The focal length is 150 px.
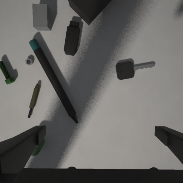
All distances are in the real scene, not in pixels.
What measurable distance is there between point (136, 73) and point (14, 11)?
0.21 m

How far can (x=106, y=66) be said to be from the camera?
0.23 m

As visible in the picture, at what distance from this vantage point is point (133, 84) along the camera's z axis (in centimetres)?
23.6

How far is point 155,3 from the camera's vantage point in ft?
0.72

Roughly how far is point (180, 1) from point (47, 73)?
0.733 feet

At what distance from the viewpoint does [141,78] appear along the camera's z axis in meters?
0.23

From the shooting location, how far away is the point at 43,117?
0.24 metres

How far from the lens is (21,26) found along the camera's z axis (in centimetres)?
21.9

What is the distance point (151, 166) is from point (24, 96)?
0.25 metres

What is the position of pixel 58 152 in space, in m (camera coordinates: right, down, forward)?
(-0.058, 0.106, 0.249)

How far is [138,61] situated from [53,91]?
143 mm

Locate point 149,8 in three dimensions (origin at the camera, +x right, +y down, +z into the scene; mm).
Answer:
(85, -124, 221)

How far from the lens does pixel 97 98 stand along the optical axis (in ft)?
0.78

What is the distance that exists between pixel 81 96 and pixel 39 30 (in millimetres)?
120

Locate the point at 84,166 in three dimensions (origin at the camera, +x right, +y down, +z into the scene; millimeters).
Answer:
(-13, 130, 254)

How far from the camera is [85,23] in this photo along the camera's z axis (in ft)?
0.72

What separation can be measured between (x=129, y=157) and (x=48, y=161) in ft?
0.46

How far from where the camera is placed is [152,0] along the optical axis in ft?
0.72
